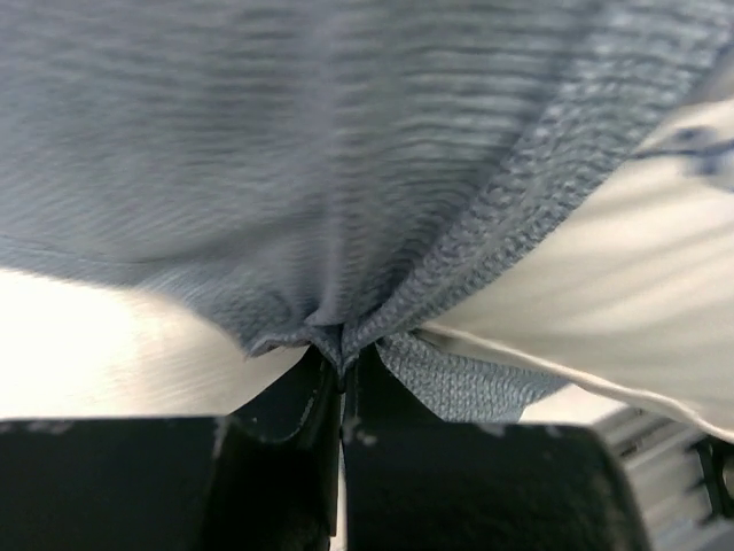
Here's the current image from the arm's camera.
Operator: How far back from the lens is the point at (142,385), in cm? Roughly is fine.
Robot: 23 cm
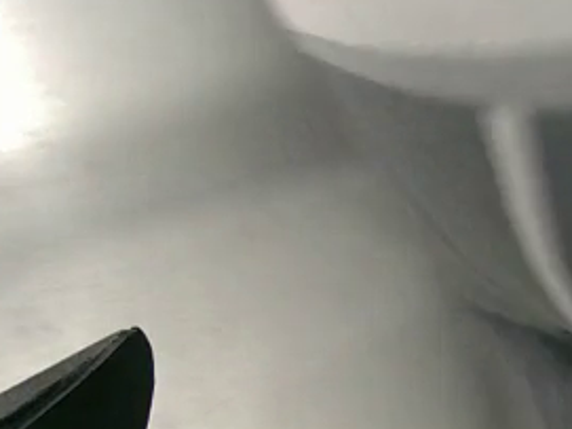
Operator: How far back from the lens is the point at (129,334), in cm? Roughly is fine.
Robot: 14 cm
